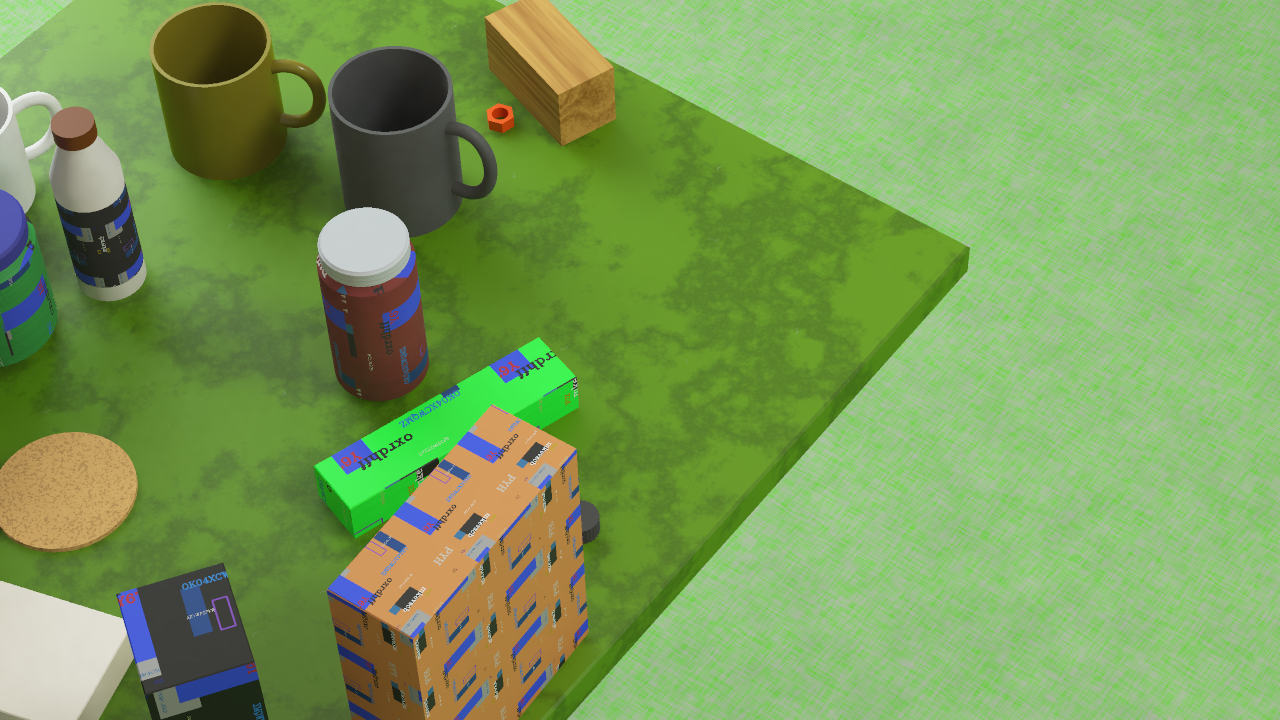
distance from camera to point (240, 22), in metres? 2.05 metres
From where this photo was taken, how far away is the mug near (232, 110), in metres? 2.01 metres
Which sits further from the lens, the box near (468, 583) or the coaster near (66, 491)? the coaster
